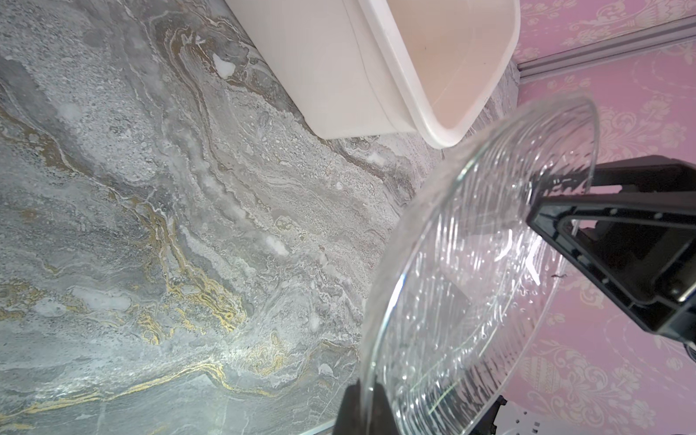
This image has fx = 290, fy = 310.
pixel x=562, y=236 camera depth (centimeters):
14
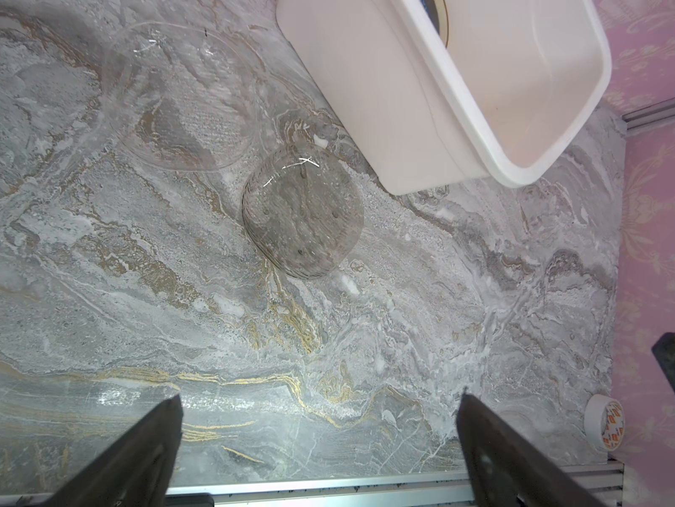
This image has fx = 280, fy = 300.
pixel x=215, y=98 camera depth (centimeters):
31
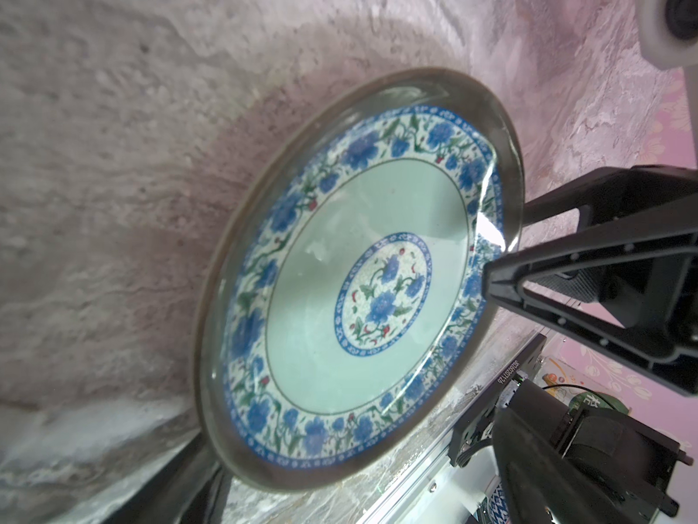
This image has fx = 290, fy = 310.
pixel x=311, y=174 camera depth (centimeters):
8
